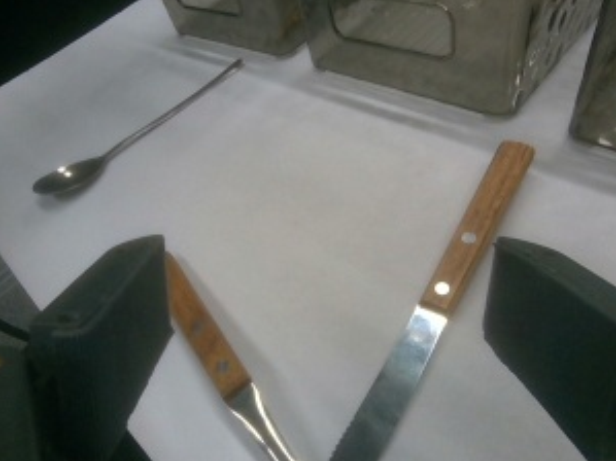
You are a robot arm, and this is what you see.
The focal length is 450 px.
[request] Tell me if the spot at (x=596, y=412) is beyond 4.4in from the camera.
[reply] Nope
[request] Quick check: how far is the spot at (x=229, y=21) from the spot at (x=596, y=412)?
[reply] ~36.3cm
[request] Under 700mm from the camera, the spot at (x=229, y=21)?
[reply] Yep
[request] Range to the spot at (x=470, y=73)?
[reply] ~24.3cm
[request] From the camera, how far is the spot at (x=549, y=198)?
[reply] ~21.6cm
